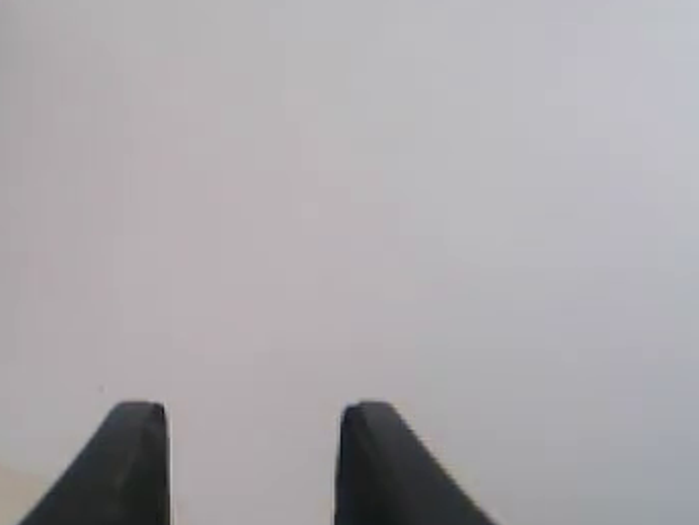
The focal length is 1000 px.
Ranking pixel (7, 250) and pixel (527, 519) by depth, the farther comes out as pixel (527, 519).
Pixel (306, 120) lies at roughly 66.7 cm from the camera.
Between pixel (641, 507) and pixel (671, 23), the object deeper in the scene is pixel (641, 507).
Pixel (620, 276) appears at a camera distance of 75.2 cm.
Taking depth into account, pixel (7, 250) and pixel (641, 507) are 51.8 cm apart.
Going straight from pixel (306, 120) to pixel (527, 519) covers 35.8 cm.
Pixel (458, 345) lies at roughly 74.3 cm from the camera.
